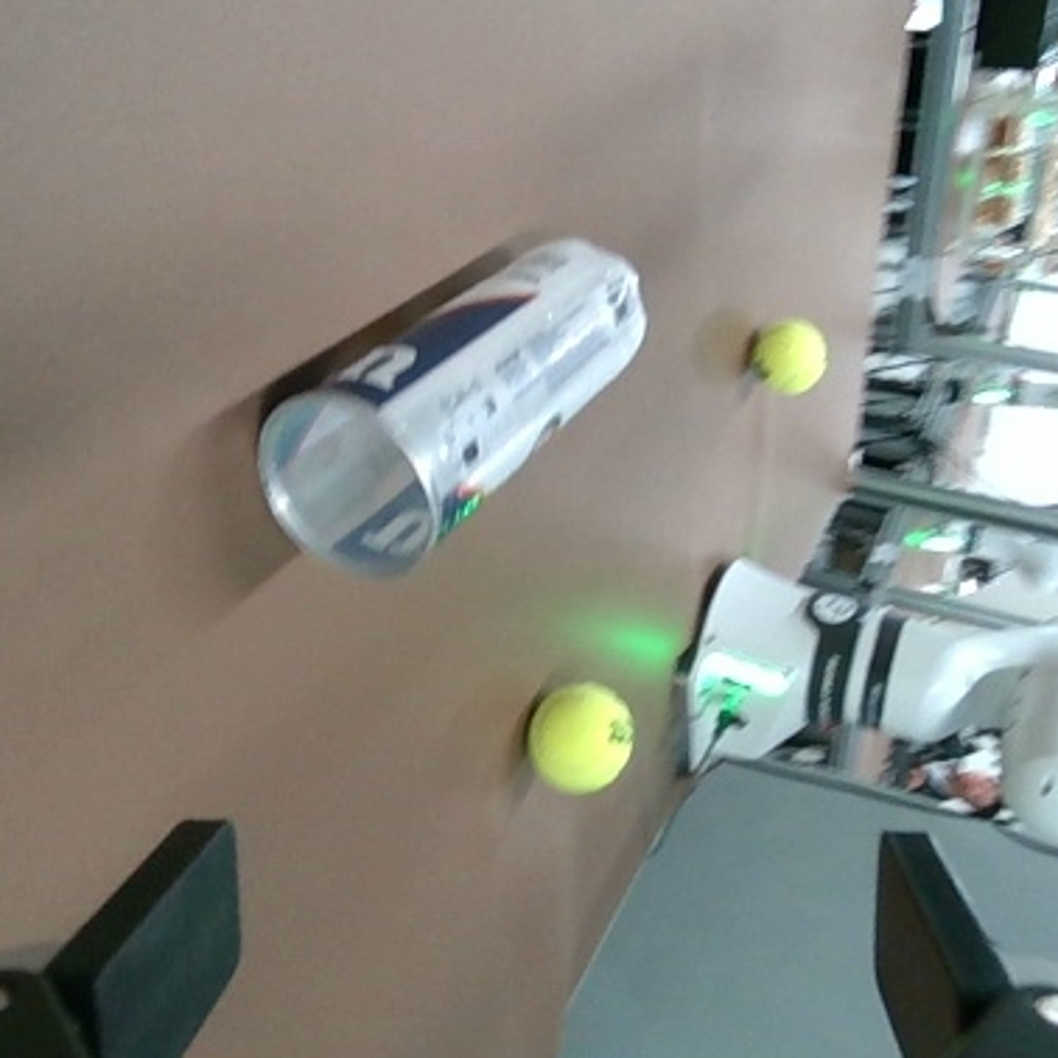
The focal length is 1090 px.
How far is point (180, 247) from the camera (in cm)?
34.6
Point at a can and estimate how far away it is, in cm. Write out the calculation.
Location: (457, 401)
Edge pixels: (413, 328), (507, 480)
Span in pixels = √((507 - 413)² + (480 - 328)²) = 179 px
Physical span ≈ 6.8 cm
Depth = focal length × physical span / span in pixels = 1090 × 6.8 / 179 = 41.4 cm
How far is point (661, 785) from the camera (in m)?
1.034
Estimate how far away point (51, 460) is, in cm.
31.7
